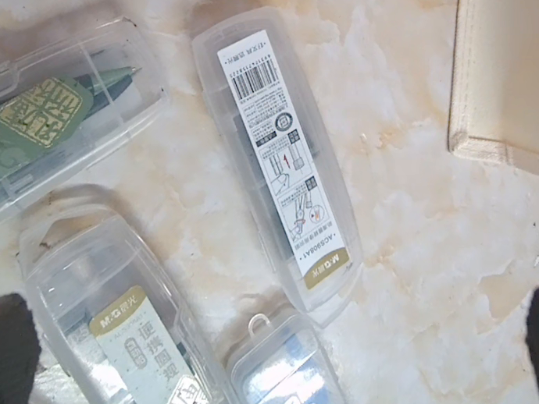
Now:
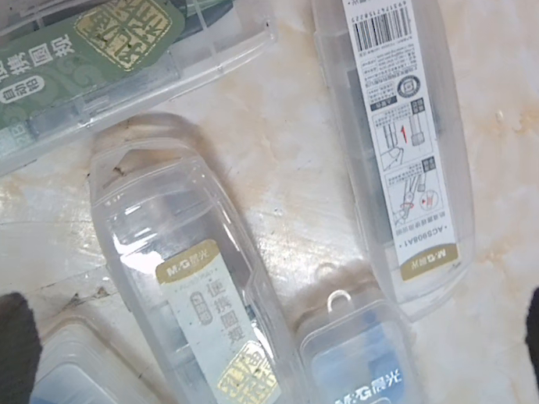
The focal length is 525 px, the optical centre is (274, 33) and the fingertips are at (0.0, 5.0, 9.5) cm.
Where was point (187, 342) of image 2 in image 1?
[126, 391]
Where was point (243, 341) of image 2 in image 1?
[178, 377]
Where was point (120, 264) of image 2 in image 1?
[56, 329]
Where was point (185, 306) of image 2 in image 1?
[121, 354]
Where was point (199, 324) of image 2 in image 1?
[136, 368]
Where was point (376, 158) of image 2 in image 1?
[268, 186]
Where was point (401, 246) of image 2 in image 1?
[301, 258]
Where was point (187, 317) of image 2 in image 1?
[124, 365]
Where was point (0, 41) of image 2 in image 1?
out of view
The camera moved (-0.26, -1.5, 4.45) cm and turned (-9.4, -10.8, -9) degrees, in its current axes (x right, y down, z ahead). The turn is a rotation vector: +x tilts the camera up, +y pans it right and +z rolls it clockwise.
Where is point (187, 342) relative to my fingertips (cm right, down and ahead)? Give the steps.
Match in image 1: (126, 391)
Lens distortion: small
Corrected for the turn = (126, 391) rotated by (9.4, 10.8, 9) degrees = (196, 250)
Parallax in y = 250 - 342 = -92 px
Pixels from centre = 250 - 33 = 217 px
Depth = (focal length · move down - pixels from centre · move ahead) / parallax = (525 · (-1.5) - 217 · 4.45) / (-92) = (-787.5 - 965.65) / (-92) = -1753.15 / (-92) = 19.1 cm
Right of the camera ≈ -3.2 cm
Down from the camera ≈ 10.6 cm
Offset = (right, down, depth) - fingertips = (-3.2, 10.6, 19.1) - (0.0, 5.0, 9.5) = (-3.2, 5.6, 9.6) cm
Between the fingers? no
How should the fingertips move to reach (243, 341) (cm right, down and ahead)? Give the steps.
Match in image 1: (178, 377)
Lens distortion: small
Corrected for the turn = (178, 377) rotated by (9.4, 10.8, 9) degrees = (241, 250)
Parallax in y = 250 - 341 = -91 px
Pixels from centre = 250 - 33 = 217 px
Depth = (focal length · move down - pixels from centre · move ahead) / parallax = (525 · (-1.5) - 217 · 4.45) / (-91) = (-787.5 - 965.65) / (-91) = -1753.15 / (-91) = 19.3 cm
Right of the camera ≈ -1.2 cm
Down from the camera ≈ 10.7 cm
Offset = (right, down, depth) - fingertips = (-1.2, 10.7, 19.3) - (0.0, 5.0, 9.5) = (-1.2, 5.7, 9.8) cm
Between the fingers? no
